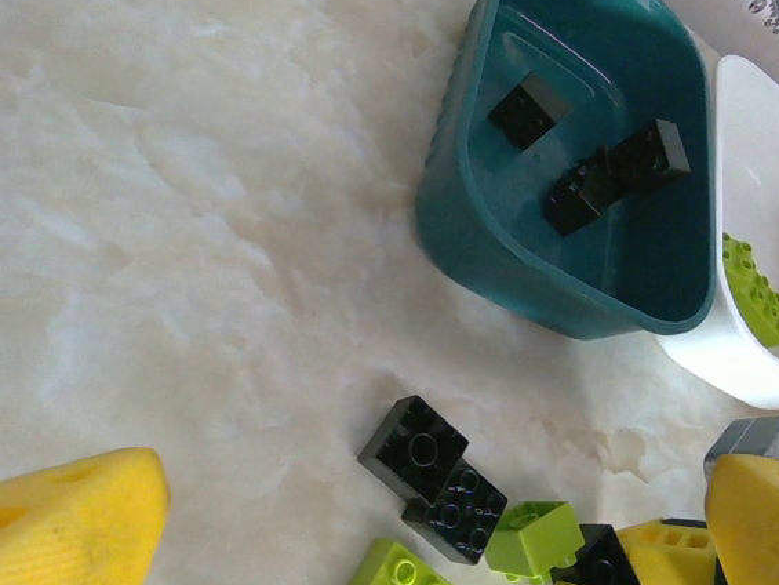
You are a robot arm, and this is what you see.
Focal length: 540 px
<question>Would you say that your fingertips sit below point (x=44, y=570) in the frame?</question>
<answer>No.</answer>
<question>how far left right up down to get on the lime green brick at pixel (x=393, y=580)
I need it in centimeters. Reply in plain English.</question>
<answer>For a straight-on approach to the lime green brick at pixel (x=393, y=580), shift the end effector 1.5 cm left and 11.4 cm down.</answer>
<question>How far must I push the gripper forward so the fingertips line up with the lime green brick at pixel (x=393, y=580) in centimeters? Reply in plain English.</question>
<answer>The remaining forward travel before the fingers are even with the lime green brick at pixel (x=393, y=580) is 6.1 cm.</answer>
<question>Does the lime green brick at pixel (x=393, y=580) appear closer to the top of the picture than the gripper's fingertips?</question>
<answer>No.</answer>
